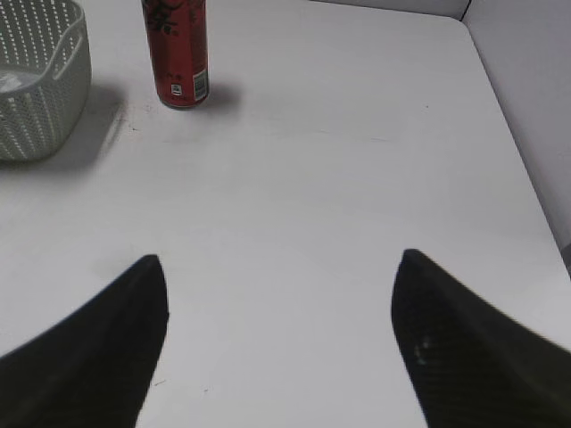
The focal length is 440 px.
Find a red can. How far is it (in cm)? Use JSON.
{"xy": [175, 21], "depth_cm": 38.4}
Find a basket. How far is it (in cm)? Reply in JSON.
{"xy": [45, 45], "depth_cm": 44.1}
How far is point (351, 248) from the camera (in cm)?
36.3
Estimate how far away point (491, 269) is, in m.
0.36
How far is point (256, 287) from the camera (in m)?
0.33
